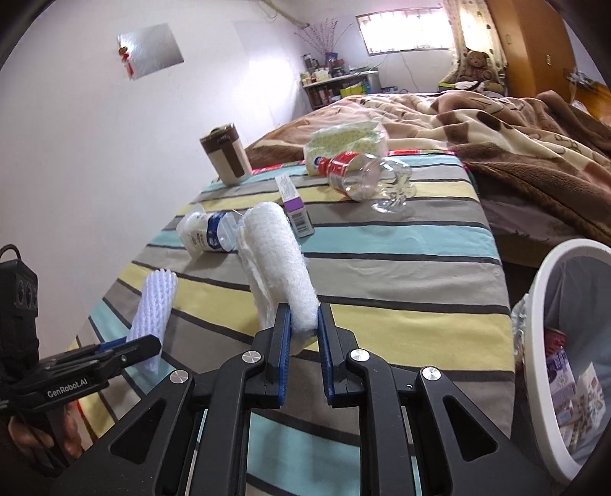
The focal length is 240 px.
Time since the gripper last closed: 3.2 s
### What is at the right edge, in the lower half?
A white trash bin

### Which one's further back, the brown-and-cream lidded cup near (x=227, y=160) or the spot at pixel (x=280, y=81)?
The spot at pixel (x=280, y=81)

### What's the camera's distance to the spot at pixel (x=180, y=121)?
Approximately 112.0 cm

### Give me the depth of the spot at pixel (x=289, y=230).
Approximately 15.2 cm

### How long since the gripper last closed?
The gripper last closed 3.2 s ago.

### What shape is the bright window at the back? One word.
Rectangular

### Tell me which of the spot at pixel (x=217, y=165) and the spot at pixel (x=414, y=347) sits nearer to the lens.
The spot at pixel (x=414, y=347)

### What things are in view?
A striped cloth with plastic bottles, a small box, a rolled white cloth and a brown-and-cream container, plus a trash bin, a bed with blankets and robot grippers.

